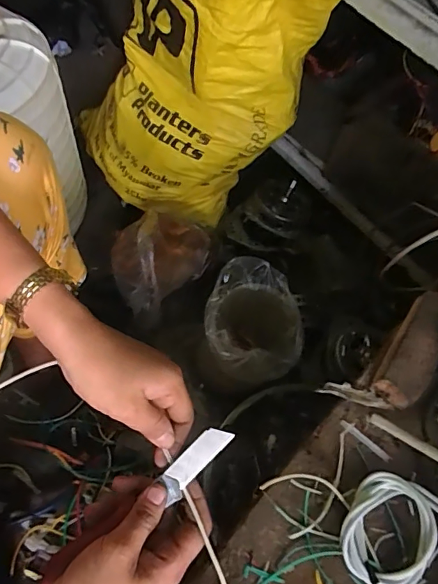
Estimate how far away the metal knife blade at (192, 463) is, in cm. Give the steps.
Endpoints: (228, 431), (165, 505)
True size ≈ 7.3 cm
Size in pixels = sqrt((228 - 165)^2 + (505 - 431)^2) = 97 px
Focal length ≈ 470 px
Depth = focal length * true size / size in pixels = 470 * 7.3 / 97 = 35.4 cm
